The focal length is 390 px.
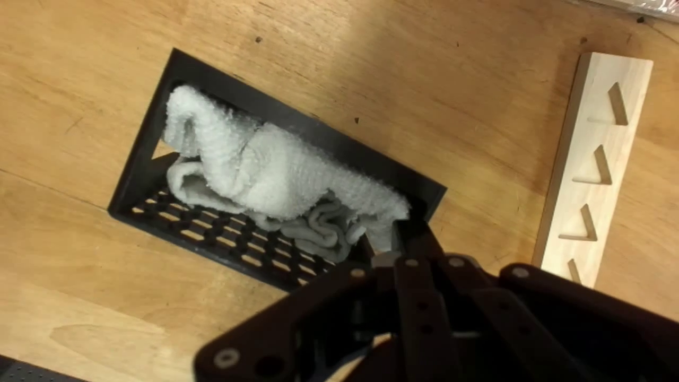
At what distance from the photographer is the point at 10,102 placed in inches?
10.94

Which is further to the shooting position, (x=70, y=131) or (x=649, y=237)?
(x=649, y=237)

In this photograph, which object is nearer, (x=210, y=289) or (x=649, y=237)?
(x=210, y=289)

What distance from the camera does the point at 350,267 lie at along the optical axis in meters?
0.119

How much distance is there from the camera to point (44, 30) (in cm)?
27.0

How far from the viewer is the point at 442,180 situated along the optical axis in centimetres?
32.0

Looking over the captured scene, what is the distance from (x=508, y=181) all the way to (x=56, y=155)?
35.3 centimetres

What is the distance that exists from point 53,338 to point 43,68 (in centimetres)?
21.3

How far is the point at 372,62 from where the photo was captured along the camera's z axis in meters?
0.294

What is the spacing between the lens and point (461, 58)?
0.984 feet

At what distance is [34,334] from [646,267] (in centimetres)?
53.0

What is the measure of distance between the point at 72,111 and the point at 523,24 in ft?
1.123

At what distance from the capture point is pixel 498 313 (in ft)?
0.294

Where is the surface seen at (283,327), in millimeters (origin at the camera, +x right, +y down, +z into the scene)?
(-13, 31, 91)

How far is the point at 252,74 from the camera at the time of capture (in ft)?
0.947

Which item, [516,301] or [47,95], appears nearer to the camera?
[516,301]

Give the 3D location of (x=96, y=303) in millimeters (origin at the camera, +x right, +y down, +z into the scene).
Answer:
(-199, 89, 316)
